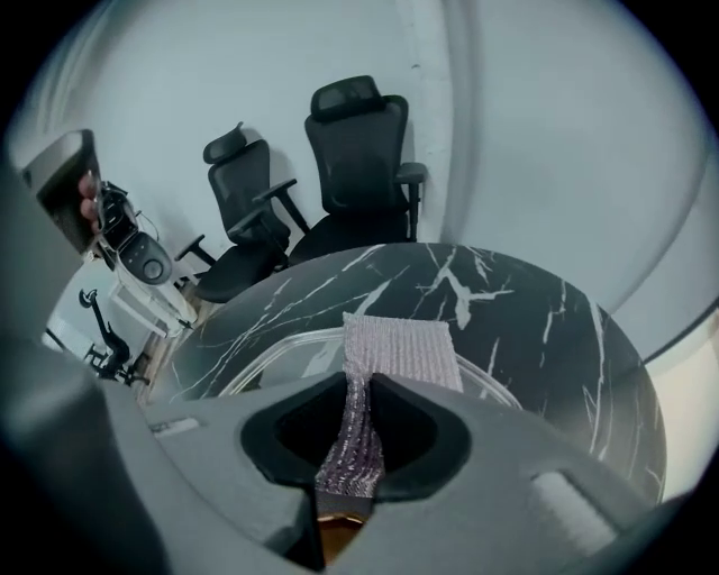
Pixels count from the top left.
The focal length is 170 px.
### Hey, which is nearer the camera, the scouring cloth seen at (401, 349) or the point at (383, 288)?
the scouring cloth seen at (401, 349)

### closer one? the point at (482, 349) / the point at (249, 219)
the point at (482, 349)

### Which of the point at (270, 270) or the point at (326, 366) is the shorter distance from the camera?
the point at (326, 366)

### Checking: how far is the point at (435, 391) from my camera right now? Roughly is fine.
7 cm

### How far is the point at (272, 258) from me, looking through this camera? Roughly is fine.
84 cm

